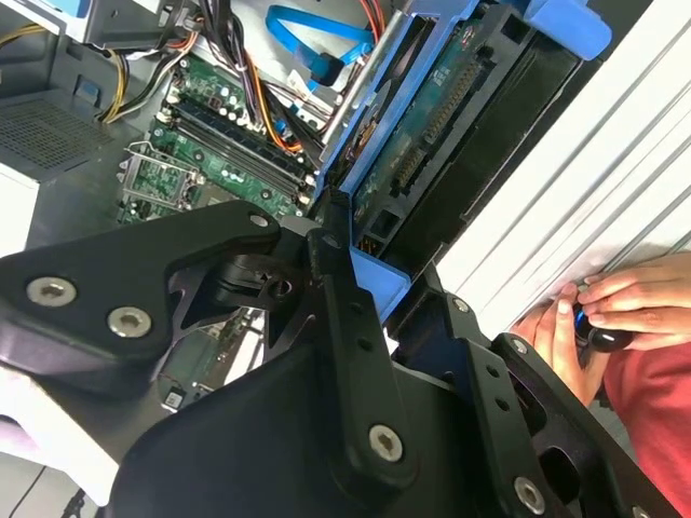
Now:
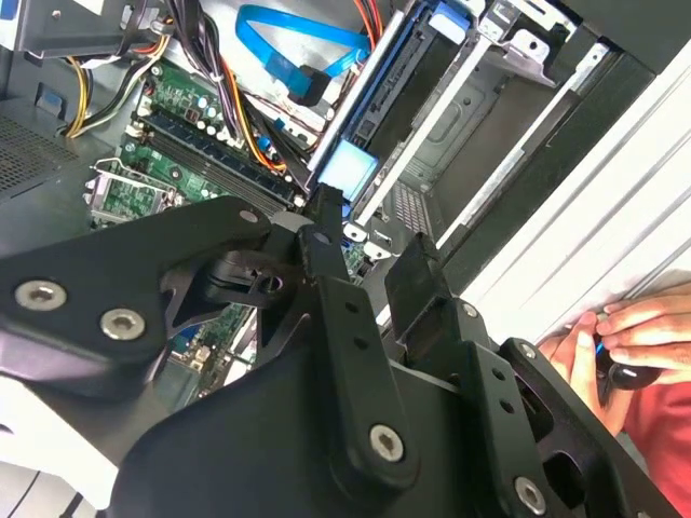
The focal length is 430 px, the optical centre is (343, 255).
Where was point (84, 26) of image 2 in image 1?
[132, 23]
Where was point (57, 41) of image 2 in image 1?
[114, 35]
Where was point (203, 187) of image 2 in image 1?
[223, 168]
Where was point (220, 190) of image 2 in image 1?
[239, 171]
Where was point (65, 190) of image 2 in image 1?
[99, 170]
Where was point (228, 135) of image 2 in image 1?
[248, 120]
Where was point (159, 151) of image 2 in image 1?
[184, 135]
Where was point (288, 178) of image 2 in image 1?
[300, 159]
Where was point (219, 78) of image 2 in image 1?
[243, 68]
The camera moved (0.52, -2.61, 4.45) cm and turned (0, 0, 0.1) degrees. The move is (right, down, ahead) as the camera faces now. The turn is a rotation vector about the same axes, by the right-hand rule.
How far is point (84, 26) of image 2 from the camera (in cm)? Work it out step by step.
Match in image 1: (132, 23)
Lens distortion: small
Without the rotation = (132, 23) rotated by (0, 0, -0.1) degrees = (132, 23)
Disparity in x = 132 - 84 = 48 px
Pixels from centre = 132 - 343 = -211 px
Depth = (focal length * move right - pixels from centre * move ahead) / disparity = (430 * 0.52 - (-211) * 4.45) / 48 = (223.6 - (-938.95)) / 48 = 1162.55 / 48 = 24.2 cm
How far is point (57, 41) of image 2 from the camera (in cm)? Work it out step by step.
Match in image 1: (114, 35)
Lens distortion: small
Without the rotation = (114, 35) rotated by (0, 0, -0.1) degrees = (114, 35)
Disparity in x = 114 - 57 = 57 px
Pixels from centre = 114 - 343 = -229 px
Depth = (focal length * move right - pixels from centre * move ahead) / disparity = (430 * 0.52 - (-229) * 4.45) / 57 = (223.6 - (-1019.05)) / 57 = 1242.65 / 57 = 21.8 cm
